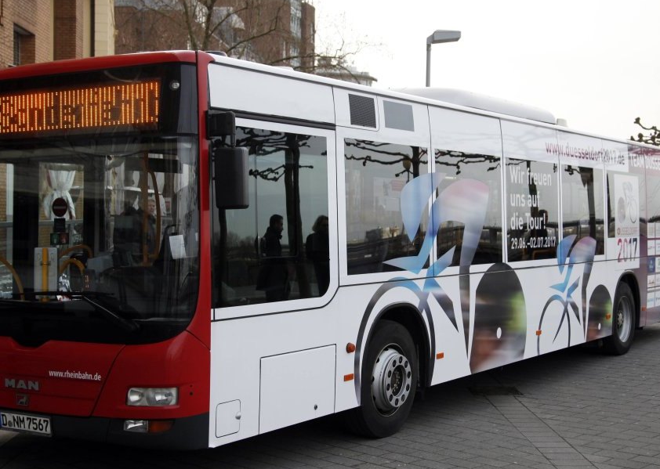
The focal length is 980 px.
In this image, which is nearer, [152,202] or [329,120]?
[152,202]

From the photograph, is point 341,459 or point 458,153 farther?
point 458,153

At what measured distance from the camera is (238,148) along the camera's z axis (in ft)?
19.8

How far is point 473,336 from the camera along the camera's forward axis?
9130mm

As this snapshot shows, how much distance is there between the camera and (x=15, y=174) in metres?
6.58

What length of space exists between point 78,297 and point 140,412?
2.68 ft

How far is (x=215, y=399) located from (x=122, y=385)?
583 mm

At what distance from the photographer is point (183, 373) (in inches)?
235

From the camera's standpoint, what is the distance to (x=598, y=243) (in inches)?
473

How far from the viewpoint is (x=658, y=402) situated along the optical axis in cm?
956

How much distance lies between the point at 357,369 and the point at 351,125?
6.18 feet

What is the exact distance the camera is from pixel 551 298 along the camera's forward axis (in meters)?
10.7

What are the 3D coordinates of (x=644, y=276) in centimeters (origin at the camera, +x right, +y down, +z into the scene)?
(437, 59, 1352)

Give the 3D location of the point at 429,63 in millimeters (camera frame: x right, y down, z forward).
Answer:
(2652, -4592, 26017)

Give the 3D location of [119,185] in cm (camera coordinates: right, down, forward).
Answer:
(-131, -31, 612)

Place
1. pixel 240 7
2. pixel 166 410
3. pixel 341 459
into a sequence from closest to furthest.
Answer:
pixel 166 410, pixel 341 459, pixel 240 7

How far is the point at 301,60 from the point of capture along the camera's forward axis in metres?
34.1

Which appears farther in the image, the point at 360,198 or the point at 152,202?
the point at 360,198

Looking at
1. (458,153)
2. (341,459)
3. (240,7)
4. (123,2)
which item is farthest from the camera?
(123,2)

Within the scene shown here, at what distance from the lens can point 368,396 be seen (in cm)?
769

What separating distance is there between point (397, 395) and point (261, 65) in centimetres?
302

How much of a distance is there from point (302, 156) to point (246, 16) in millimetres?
28241

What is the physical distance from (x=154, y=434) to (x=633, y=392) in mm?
5948
